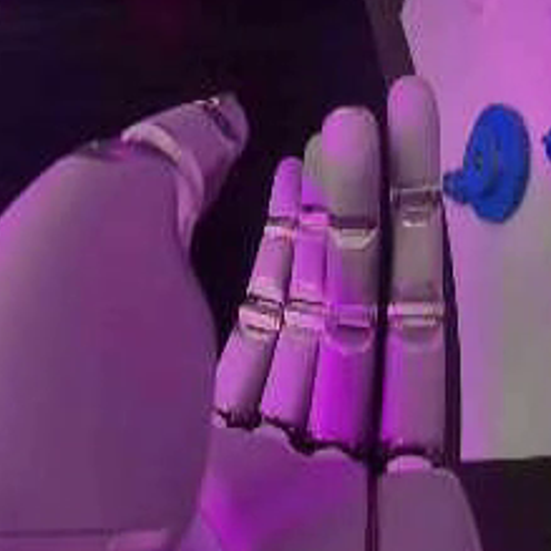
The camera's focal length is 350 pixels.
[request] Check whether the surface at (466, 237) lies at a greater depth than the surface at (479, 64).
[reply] yes
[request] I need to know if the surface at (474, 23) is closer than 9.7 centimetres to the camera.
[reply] no
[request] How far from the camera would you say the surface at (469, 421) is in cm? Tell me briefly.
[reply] About 22.5 centimetres from the camera.
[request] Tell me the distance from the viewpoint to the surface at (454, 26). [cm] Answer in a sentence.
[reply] The surface at (454, 26) sits about 24.2 centimetres away.
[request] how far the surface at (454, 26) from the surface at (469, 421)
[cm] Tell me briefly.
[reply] Best guess: 24.1 centimetres.
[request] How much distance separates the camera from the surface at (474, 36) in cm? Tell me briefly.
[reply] Depth: 21.4 centimetres.
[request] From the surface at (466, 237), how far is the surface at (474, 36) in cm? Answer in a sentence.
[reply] I'd say 11.9 centimetres.
